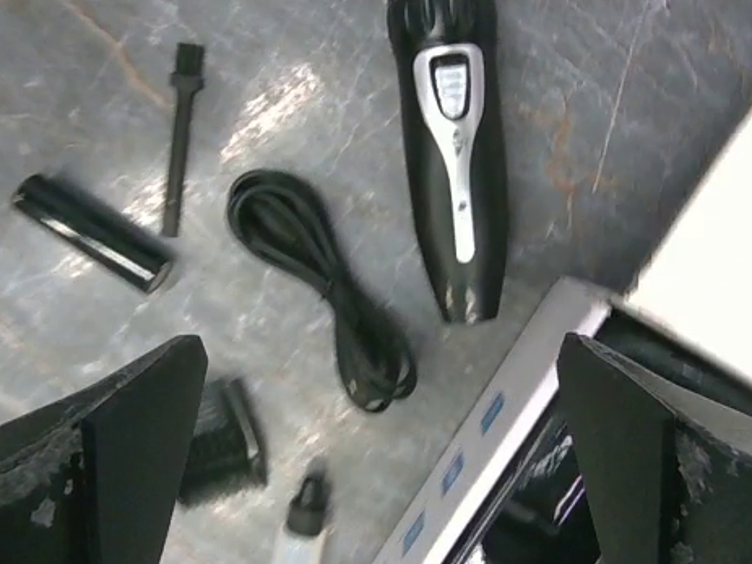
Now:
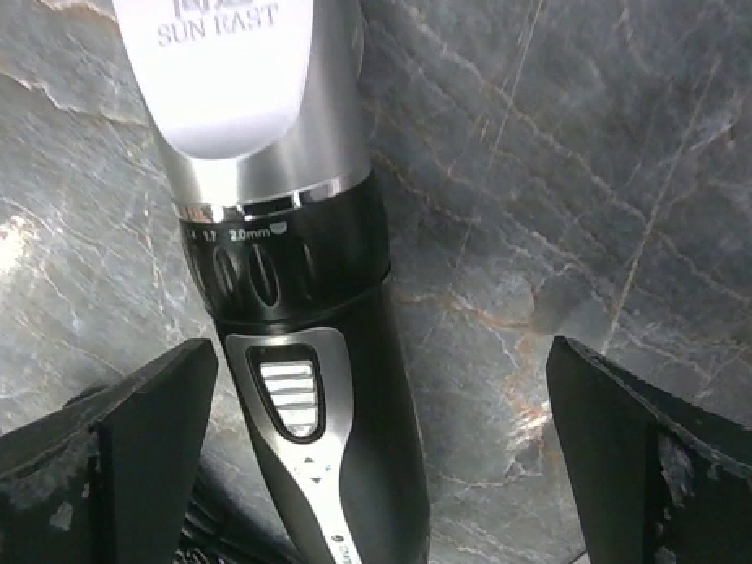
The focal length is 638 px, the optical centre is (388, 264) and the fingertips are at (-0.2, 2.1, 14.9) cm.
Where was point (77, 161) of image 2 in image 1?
[298, 9]
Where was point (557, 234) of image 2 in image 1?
[579, 61]
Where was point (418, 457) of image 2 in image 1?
[506, 192]
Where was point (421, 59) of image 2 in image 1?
out of view
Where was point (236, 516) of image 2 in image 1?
[352, 282]
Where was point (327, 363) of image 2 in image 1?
[474, 69]
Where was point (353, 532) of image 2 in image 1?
[472, 202]
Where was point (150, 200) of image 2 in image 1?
[339, 36]
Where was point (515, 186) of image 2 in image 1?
[555, 31]
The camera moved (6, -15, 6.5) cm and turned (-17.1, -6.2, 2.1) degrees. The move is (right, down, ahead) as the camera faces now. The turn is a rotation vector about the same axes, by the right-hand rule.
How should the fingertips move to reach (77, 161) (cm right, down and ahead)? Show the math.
In image 1: (298, 9)
Lens distortion: small
Corrected for the turn = (298, 9) rotated by (17.1, 6.2, -2.1) degrees = (343, -243)
Parallax in y = -243 - 161 = -404 px
Pixels from centre = -243 - 264 = -507 px
Depth = (focal length · move down - pixels from centre · move ahead) / parallax = (638 · (-15) - (-507) · 6.5) / (-404) = (-9570 - (-3295.5)) / (-404) = -6274.5 / (-404) = 15.5 cm
Right of the camera = (x - centre x) · depth / focal length = (77 - 388) · 15.5 / 638 = -7.6 cm
Down from the camera = (y - centre y) · depth / focal length = (161 - 264) · 15.5 / 638 = -2.5 cm
Offset = (right, down, depth) - fingertips = (-7.6, -2.5, 15.5) - (-0.2, 2.1, 14.9) = (-7.4, -4.6, 0.6) cm
Between the fingers? no
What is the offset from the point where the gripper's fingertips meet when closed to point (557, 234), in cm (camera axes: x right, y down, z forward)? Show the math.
In image 1: (579, 61)
Lens distortion: small
Corrected for the turn = (579, 61) rotated by (17.1, 6.2, -2.1) degrees = (684, -205)
Parallax in y = -205 - 234 = -439 px
Pixels from centre = -205 - 264 = -469 px
Depth = (focal length · move down - pixels from centre · move ahead) / parallax = (638 · (-15) - (-469) · 6.5) / (-439) = (-9570 - (-3048.5)) / (-439) = -6521.5 / (-439) = 14.9 cm
Right of the camera = (x - centre x) · depth / focal length = (557 - 388) · 14.9 / 638 = 3.9 cm
Down from the camera = (y - centre y) · depth / focal length = (234 - 264) · 14.9 / 638 = -0.7 cm
Offset = (right, down, depth) - fingertips = (3.9, -0.7, 14.9) - (-0.2, 2.1, 14.9) = (4.1, -2.8, 0.0) cm
Between the fingers? no
